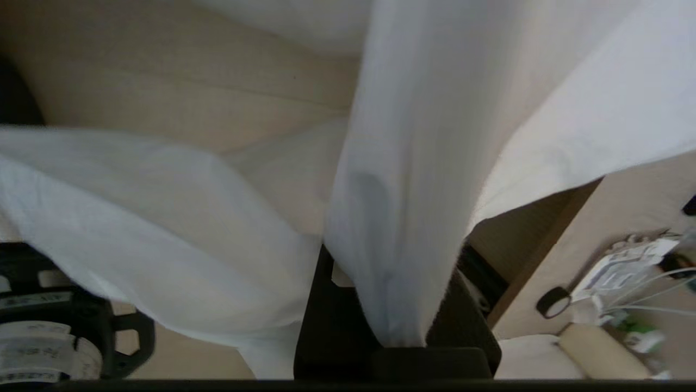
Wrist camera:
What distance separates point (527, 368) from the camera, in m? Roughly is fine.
About 0.60 meters from the camera.

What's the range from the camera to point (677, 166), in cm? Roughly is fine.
48 centimeters, roughly.

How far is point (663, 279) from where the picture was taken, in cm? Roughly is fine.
Depth: 68 centimeters.

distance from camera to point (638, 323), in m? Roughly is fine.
That's 0.73 meters.

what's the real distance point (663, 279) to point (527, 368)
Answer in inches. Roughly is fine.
About 14 inches apart.

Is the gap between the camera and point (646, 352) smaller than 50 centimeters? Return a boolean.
False

